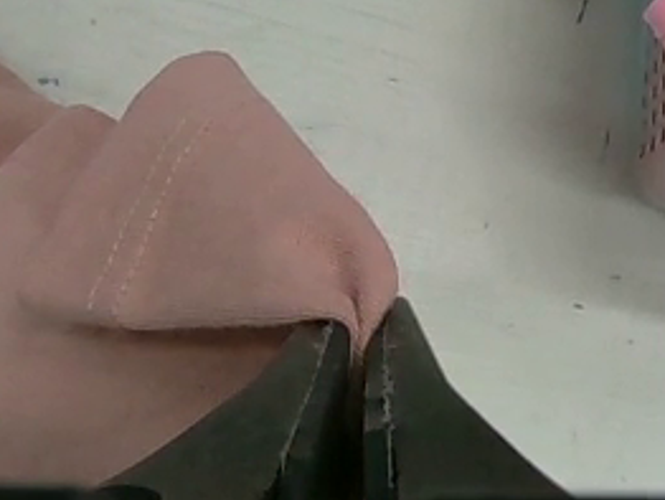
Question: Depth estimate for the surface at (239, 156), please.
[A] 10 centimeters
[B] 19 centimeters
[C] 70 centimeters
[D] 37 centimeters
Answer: [B]

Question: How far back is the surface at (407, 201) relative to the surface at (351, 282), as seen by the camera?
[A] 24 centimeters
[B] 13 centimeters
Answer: [A]

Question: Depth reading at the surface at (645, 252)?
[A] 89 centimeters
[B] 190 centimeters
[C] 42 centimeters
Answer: [C]

